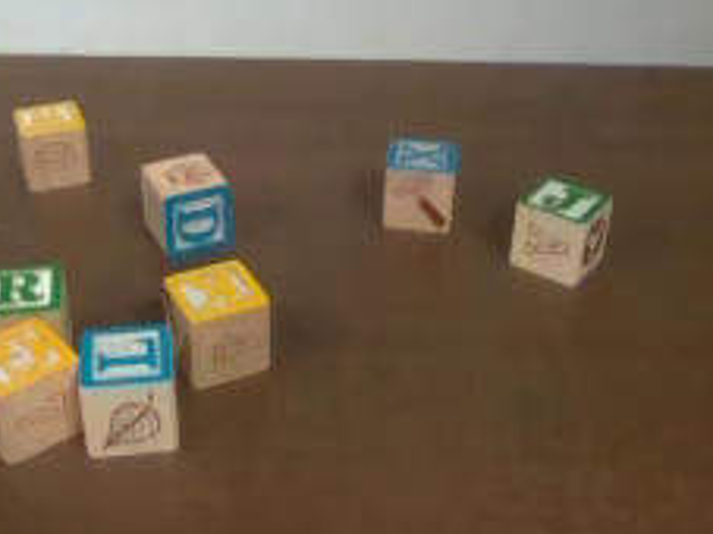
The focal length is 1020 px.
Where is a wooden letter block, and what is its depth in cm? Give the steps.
Pixel: (17, 365)
Opposite edges: (0, 331), (49, 443)
Size in the image = sqrt((49 - 0)^2 + (443 - 331)^2) = 122 px
Real size ≈ 4.1 cm
Distance = focal length * real size / size in the image = 1020 * 4.1 / 122 = 34.3 cm
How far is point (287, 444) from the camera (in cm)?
34.6
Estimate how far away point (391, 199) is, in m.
0.464
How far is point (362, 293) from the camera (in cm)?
42.3
